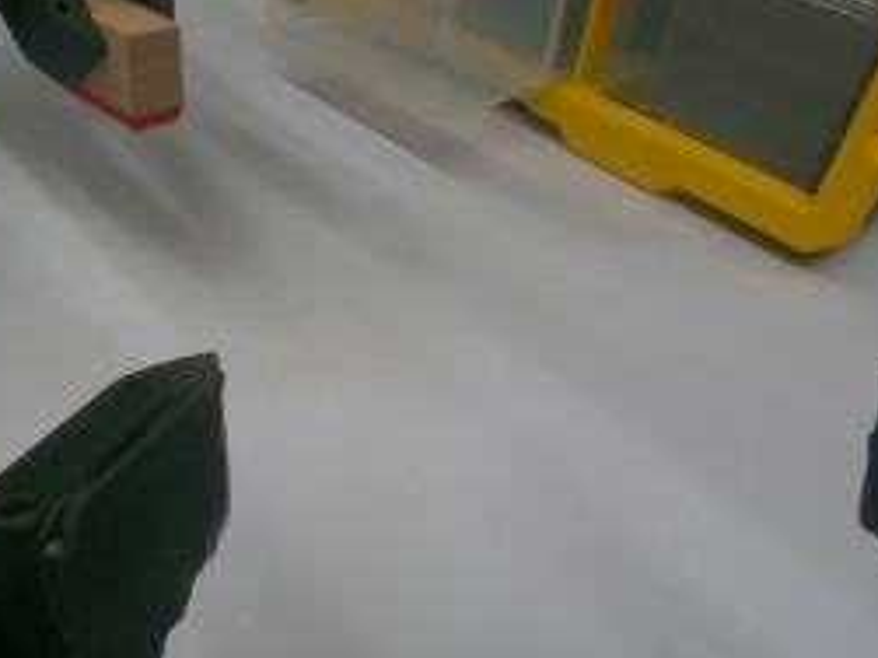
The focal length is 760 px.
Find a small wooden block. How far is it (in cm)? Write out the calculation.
Pixel: (138, 85)
Edge pixels: (131, 1), (131, 124)
Size in pixels = 124 - 1 = 123 px
Physical size ~ 3.0 cm
Depth = focal length * physical size / size in pixels = 760 * 3.0 / 123 = 18.5 cm
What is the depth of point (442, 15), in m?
0.283
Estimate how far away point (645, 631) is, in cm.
16.8
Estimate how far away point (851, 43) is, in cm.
26.1
